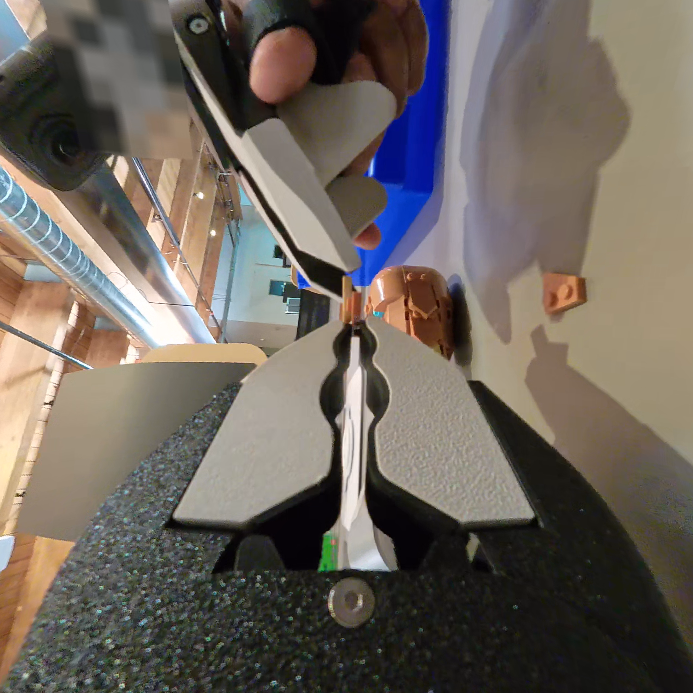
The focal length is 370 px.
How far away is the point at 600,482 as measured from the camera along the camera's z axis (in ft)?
0.339

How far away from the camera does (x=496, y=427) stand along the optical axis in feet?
0.266

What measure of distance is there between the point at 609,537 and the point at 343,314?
9.2 centimetres

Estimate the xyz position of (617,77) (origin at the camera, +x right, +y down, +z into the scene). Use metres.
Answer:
(0.082, -0.081, 0.110)

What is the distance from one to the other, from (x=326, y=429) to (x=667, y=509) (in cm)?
8.2

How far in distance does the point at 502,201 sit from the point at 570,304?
0.078m

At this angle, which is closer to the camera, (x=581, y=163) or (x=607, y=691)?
(x=607, y=691)

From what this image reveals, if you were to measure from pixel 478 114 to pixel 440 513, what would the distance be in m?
0.224

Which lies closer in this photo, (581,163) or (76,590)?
(76,590)

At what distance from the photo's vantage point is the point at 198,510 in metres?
0.066

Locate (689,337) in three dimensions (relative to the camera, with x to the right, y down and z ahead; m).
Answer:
(0.079, -0.002, 0.083)

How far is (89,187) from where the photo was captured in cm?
291.5

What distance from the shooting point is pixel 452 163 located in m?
0.245

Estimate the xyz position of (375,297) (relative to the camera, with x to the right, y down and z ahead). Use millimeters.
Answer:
(18, -29, 214)

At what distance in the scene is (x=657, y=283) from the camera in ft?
0.300

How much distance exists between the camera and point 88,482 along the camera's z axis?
24.49 inches

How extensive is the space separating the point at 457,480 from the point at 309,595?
0.034 m

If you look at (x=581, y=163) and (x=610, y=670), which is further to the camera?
(x=581, y=163)

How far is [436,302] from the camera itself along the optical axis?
0.671 ft

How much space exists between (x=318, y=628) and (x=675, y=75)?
0.143 metres

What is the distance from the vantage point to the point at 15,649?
3.607 m
